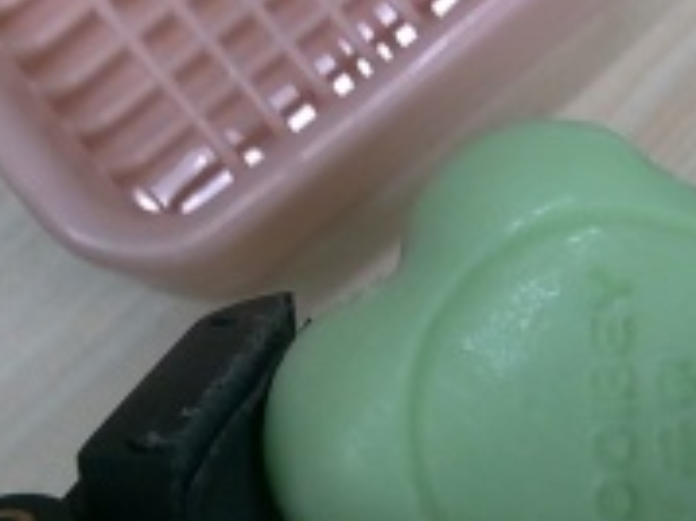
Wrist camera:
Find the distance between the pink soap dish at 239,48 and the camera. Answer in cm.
about 15.3 cm

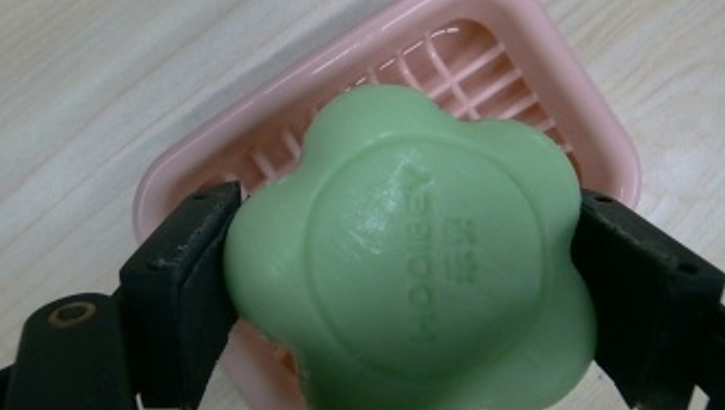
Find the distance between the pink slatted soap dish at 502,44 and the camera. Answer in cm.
about 13.7 cm

